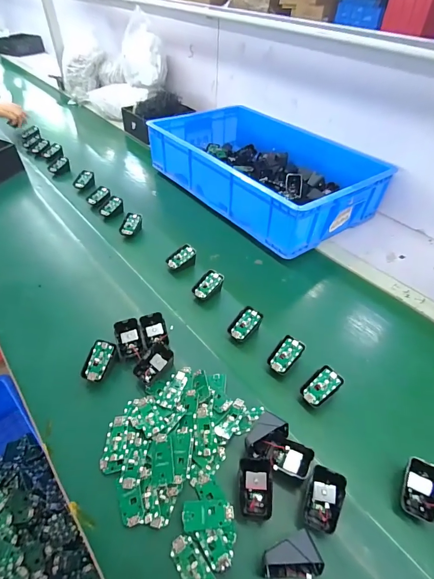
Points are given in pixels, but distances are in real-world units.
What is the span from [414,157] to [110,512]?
3.316ft

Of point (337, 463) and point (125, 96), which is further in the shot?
point (125, 96)

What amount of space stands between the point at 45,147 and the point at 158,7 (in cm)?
69.2

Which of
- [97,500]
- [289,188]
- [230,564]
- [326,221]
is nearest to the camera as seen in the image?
[230,564]

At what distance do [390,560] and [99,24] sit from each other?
225.1 centimetres

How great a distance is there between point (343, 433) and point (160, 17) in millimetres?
1559

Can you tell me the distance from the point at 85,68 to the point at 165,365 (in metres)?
1.632

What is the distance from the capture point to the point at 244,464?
0.452 meters

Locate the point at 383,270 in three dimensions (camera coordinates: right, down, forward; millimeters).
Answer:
(401, -47, 808)

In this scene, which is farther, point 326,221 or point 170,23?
point 170,23

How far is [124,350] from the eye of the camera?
60.3cm

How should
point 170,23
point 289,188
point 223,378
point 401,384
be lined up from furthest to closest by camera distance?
point 170,23 → point 289,188 → point 401,384 → point 223,378

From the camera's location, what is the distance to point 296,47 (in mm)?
998

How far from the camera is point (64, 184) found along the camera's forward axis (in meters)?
1.067

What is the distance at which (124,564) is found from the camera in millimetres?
407

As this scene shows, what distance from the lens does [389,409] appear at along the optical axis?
67.9cm

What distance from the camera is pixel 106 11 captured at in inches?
65.84

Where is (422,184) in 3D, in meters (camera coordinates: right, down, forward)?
(0.540, -0.274, 0.879)

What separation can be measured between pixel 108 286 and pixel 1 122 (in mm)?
1419

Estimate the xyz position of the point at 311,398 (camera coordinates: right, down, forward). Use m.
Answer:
(0.152, 0.176, 0.540)

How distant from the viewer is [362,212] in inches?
35.58

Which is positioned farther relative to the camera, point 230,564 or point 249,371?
point 249,371

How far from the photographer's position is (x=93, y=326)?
0.645 meters
